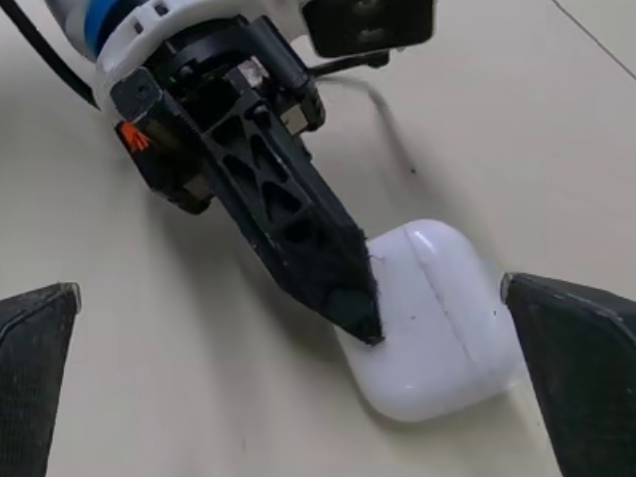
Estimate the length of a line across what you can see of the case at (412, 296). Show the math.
Actual size ≈ 5.9 cm
Edges: (387, 232), (458, 410)
Size in pixels = √((458 - 387)² + (410 - 232)²) = 192 px
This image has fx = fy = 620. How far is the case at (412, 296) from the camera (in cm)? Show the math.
Distance = focal length × actual size / size in pixels = 620 × 5.9 / 192 = 19.1 cm
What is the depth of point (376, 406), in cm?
18.4
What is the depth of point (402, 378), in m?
0.180
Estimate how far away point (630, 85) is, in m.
0.297
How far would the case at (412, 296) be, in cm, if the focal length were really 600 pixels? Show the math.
Distance = focal length × actual size / size in pixels = 600 × 5.9 / 192 = 18.4 cm
